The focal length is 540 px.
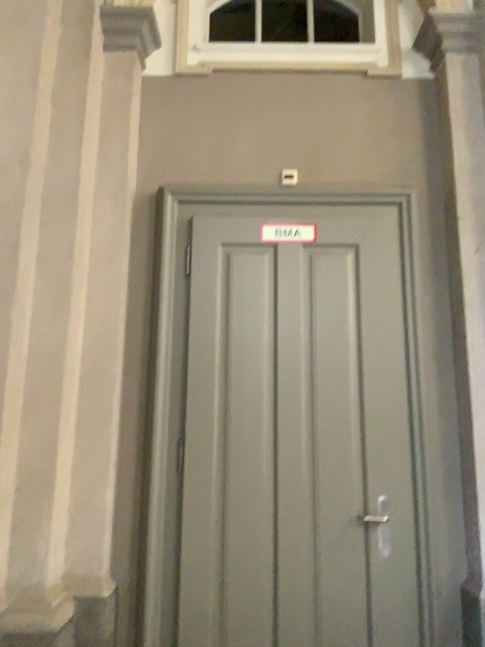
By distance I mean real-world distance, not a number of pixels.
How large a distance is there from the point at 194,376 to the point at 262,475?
58cm

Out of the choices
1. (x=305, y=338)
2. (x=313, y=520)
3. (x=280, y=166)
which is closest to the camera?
(x=313, y=520)

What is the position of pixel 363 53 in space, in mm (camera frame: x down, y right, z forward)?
(-1587, 711, 3205)

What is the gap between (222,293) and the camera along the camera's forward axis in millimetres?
2795

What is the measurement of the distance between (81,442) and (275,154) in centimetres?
188

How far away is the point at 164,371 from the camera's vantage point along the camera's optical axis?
8.97 ft

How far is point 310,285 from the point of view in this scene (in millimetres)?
2818

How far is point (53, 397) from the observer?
2475 mm

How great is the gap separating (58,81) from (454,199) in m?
2.13

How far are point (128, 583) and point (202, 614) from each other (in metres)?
0.38

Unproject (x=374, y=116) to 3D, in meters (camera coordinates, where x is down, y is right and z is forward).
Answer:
(-1.20, 0.76, 3.16)

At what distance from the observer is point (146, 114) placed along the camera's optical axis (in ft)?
10.3

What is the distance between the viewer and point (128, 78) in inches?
119

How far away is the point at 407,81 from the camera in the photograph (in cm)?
321

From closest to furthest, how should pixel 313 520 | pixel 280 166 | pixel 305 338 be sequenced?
pixel 313 520 → pixel 305 338 → pixel 280 166

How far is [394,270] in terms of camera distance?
2.87 m

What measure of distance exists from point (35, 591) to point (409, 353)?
6.73ft

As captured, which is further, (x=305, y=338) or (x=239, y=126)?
(x=239, y=126)

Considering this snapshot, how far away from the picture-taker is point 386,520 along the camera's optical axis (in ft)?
8.49

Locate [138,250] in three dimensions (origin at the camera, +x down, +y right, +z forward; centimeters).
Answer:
(-39, -57, 294)

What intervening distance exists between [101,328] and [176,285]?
44 centimetres

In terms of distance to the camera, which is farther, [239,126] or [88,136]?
[239,126]

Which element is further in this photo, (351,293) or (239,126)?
(239,126)
